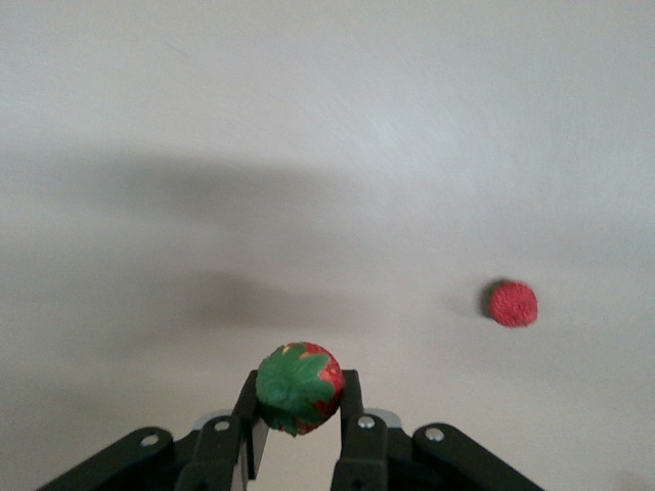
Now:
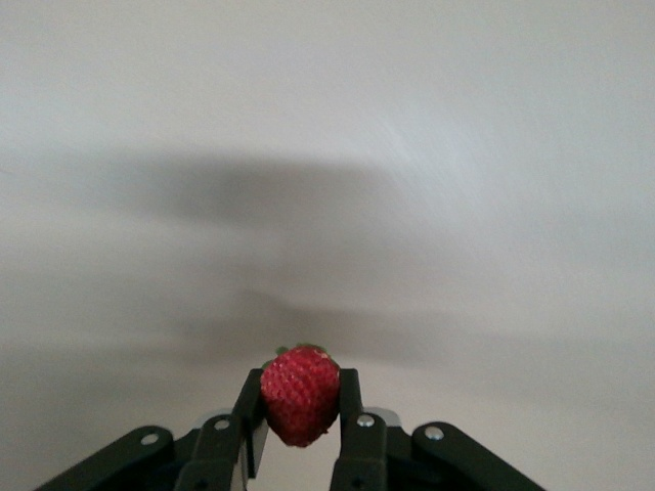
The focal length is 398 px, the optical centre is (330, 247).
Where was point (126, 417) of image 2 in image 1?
[272, 283]
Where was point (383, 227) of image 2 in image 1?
[513, 111]
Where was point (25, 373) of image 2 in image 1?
[183, 241]
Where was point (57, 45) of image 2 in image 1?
out of view
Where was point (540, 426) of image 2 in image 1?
[622, 289]
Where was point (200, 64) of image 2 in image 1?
out of view
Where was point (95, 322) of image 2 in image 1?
[254, 192]
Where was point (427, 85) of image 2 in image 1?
out of view
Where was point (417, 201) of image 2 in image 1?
[543, 89]
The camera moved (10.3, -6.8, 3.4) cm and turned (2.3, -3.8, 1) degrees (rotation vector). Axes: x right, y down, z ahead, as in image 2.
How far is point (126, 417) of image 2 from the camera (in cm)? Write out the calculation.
In image 1: (272, 283)
Lens distortion: small
Without the rotation = (272, 283) rotated by (-2.3, 3.8, -1) degrees = (299, 300)
Shift in x = 299 - 126 = 173 px
Pixels from centre = 299 - 330 = -31 px
Depth = (focal length · move right - pixels from centre · move ahead) / shift = (398 · 10.3 - (-31) · 3.4) / 173 = (4099.4 - (-105.4)) / 173 = 4204.8 / 173 = 24.3 cm
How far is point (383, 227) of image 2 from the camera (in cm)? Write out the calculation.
In image 1: (513, 111)
Lens distortion: small
Without the rotation = (513, 111) rotated by (-2.3, 3.8, -1) degrees = (541, 121)
Shift in x = 541 - 383 = 158 px
Pixels from centre = 541 - 330 = 211 px
Depth = (focal length · move right - pixels from centre · move ahead) / shift = (398 · 10.3 - 211 · 3.4) / 158 = (4099.4 - 717.4) / 158 = 3382 / 158 = 21.4 cm
